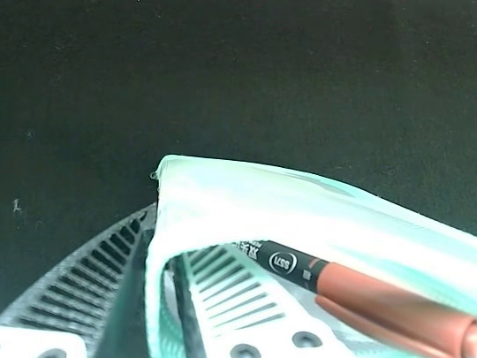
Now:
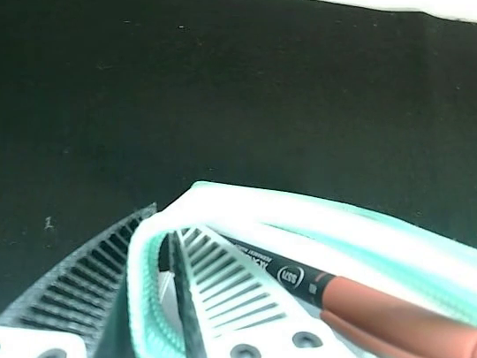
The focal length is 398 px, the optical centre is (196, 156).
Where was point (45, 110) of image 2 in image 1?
[5, 94]
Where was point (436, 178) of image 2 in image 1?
[408, 134]
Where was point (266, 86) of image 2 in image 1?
[229, 53]
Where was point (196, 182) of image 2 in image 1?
[166, 156]
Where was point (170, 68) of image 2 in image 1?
[130, 42]
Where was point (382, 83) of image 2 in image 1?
[348, 42]
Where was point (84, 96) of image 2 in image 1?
[44, 77]
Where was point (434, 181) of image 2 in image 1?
[405, 137]
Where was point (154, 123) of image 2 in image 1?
[117, 99]
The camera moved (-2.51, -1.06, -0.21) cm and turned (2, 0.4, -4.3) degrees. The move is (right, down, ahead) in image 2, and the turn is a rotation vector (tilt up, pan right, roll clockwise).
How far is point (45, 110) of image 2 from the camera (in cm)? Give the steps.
Match in image 1: (5, 94)
Lens distortion: small
Without the rotation = (5, 94) rotated by (-2, -0.4, 4.3) degrees = (7, 94)
Shift in x = 7 - 45 = -38 px
Pixels from centre = 7 - 196 = -189 px
Depth = (focal length · move right - pixels from centre · move ahead) / shift = (398 · (-2.51) - (-189) · (-0.21)) / (-38) = (-998.98 - 39.69) / (-38) = -1038.67 / (-38) = 27.3 cm
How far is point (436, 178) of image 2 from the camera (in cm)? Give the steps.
Match in image 1: (408, 134)
Lens distortion: small
Without the rotation = (408, 134) rotated by (-2, -0.4, 4.3) degrees = (405, 164)
Shift in x = 405 - 436 = -31 px
Pixels from centre = 405 - 196 = 209 px
Depth = (focal length · move right - pixels from centre · move ahead) / shift = (398 · (-2.51) - 209 · (-0.21)) / (-31) = (-998.98 - (-43.89)) / (-31) = -955.09 / (-31) = 30.8 cm
